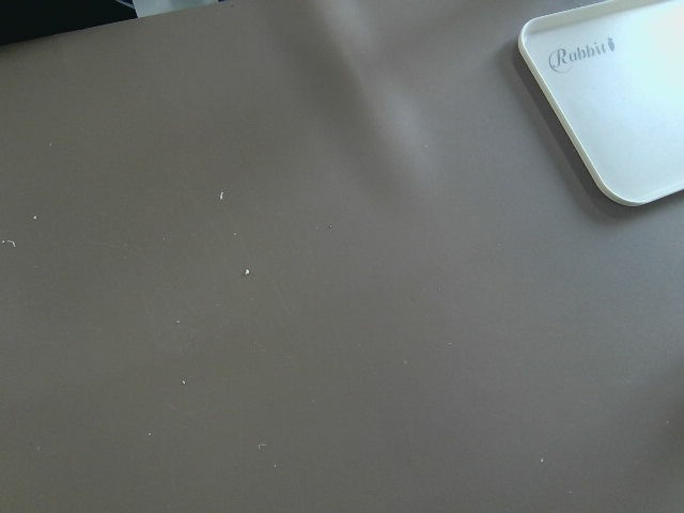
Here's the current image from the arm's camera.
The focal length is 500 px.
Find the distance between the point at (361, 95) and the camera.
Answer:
About 47 centimeters from the camera.
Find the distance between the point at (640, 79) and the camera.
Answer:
About 52 centimeters from the camera.
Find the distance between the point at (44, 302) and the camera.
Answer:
About 38 centimeters from the camera.
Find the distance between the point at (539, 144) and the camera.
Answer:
About 48 centimeters from the camera.
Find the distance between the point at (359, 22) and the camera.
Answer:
About 50 centimeters from the camera.
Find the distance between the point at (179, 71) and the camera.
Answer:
About 46 centimeters from the camera.
